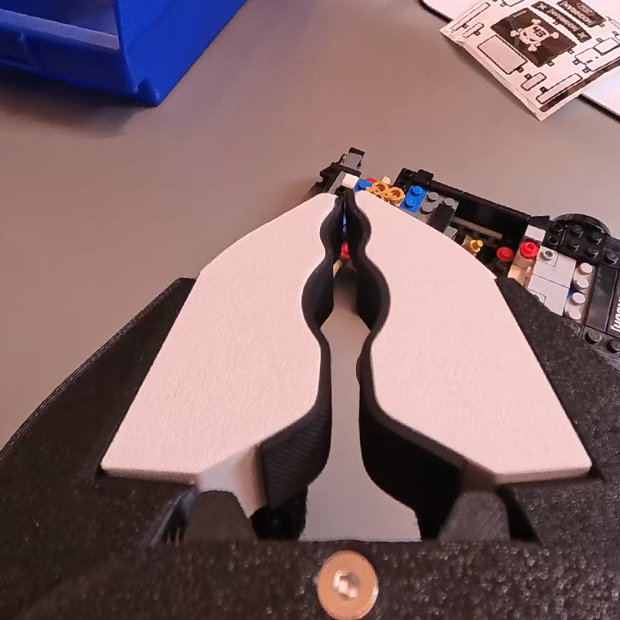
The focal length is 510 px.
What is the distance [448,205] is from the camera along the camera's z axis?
225mm

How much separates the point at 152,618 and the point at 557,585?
3.9cm

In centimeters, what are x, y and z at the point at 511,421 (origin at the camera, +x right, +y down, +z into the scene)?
(2.8, 1.5, 7.1)

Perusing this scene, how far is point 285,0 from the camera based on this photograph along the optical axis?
0.349m

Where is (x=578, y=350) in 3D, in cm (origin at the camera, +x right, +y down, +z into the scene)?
(4.3, 0.6, 8.0)

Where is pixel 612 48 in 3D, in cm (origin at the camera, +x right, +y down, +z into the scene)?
(19.2, -16.5, 28.4)

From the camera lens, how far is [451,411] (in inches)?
2.87

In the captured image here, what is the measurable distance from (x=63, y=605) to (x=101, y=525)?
0.40 inches

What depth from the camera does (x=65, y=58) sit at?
10.58 inches

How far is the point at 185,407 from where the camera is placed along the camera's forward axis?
3.00 inches

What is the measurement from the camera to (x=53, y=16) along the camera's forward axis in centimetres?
34.8

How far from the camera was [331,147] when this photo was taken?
280 millimetres

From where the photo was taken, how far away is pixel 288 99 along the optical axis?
0.982 feet

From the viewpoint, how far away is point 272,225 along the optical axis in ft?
0.361
